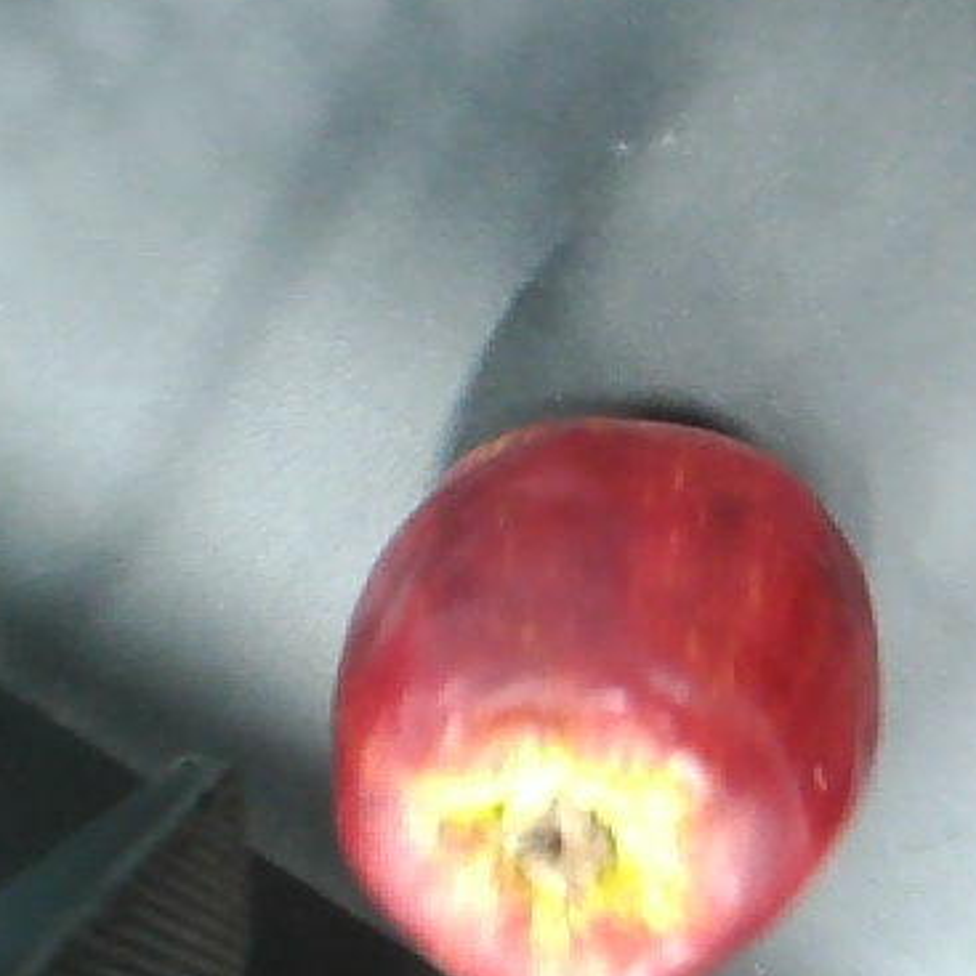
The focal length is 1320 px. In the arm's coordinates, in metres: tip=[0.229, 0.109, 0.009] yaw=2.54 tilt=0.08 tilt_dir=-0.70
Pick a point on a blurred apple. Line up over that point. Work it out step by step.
Blurred apple: at (610, 711)
Where the gripper would land: (700, 673)
Offset right in the picture ≈ -0.011 m
Offset up in the picture ≈ -0.004 m
Picture right, in the arm's axes = (cos(yaw), sin(yaw)) = (cos(2.54), sin(2.54)) = (-0.824, 0.566)
Picture up, in the arm's axes = (-sin(yaw), cos(yaw)) = (-0.566, -0.824)
Move = offset right * picture right + offset up * picture up = -0.011 * (-0.824, 0.566) + (-0.004) * (-0.566, -0.824) = (0.011, -0.003) m
New position = tip + move = (0.229, 0.109) + (0.011, -0.003) = (0.240, 0.106) m
Distance to move = sqrt(0.011^2 + (-0.003)^2) = 0.011 m
Already lined up (within 0.02 m)? 0.011 < 0.02, so yes
